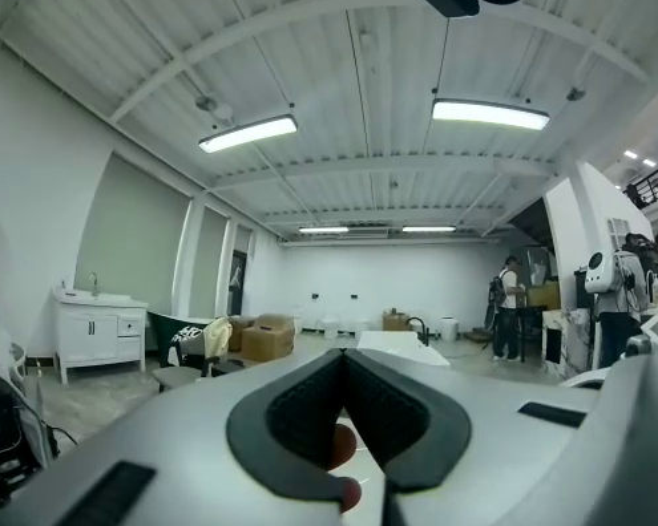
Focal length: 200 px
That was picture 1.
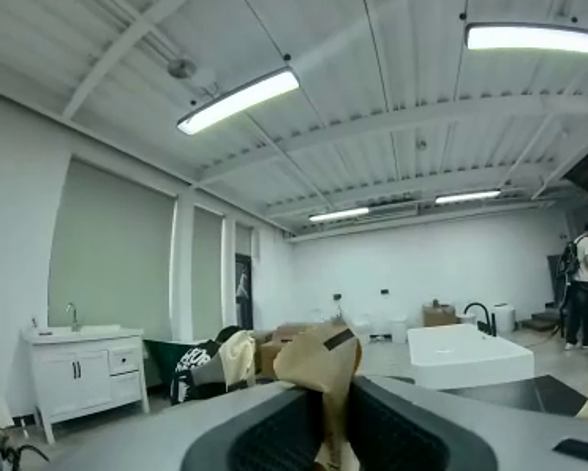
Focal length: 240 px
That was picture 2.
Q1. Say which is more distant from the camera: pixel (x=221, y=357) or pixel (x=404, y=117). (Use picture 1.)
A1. pixel (x=404, y=117)

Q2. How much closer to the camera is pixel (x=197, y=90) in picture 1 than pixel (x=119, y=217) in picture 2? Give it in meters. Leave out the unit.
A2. 1.20

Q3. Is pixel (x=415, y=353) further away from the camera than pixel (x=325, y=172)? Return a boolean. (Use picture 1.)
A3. false

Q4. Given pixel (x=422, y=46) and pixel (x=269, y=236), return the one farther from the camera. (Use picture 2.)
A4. pixel (x=269, y=236)

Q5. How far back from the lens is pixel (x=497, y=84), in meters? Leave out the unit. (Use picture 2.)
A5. 1.65

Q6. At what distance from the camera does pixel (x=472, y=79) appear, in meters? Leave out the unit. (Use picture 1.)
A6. 1.09

